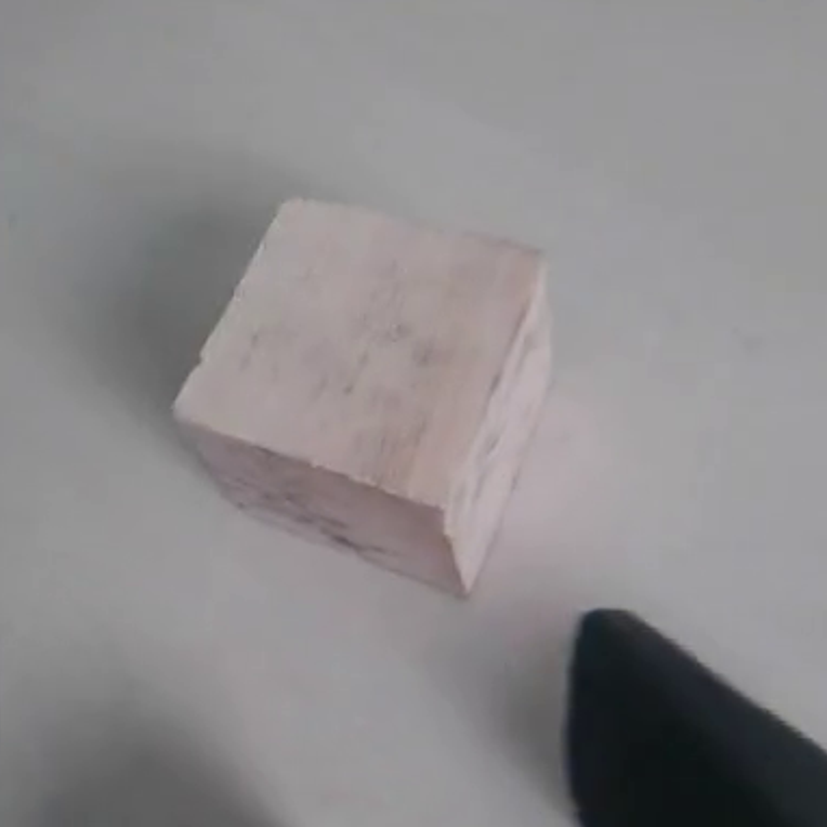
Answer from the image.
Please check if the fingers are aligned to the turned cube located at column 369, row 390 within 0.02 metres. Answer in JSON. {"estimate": false}
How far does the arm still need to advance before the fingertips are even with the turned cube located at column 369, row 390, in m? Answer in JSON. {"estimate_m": 0.143}
